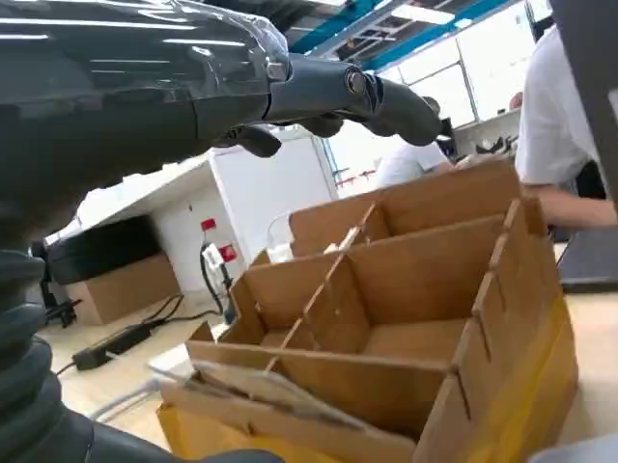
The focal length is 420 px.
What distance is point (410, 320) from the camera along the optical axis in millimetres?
232

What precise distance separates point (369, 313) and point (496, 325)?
106 mm

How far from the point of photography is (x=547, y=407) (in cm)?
17.3

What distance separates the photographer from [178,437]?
9.59 inches

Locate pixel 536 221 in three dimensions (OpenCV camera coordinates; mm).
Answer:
(111, -5, 196)

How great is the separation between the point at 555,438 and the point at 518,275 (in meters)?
0.077

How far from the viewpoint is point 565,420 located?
0.186 m

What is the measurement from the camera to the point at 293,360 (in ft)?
0.602

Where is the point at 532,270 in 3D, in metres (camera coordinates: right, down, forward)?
(0.101, 0.018, 0.181)

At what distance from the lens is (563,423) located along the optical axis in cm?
18.4

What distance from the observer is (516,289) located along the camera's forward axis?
0.165 m

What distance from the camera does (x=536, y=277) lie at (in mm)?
183

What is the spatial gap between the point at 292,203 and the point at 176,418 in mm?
387

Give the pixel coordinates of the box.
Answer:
[417,309]
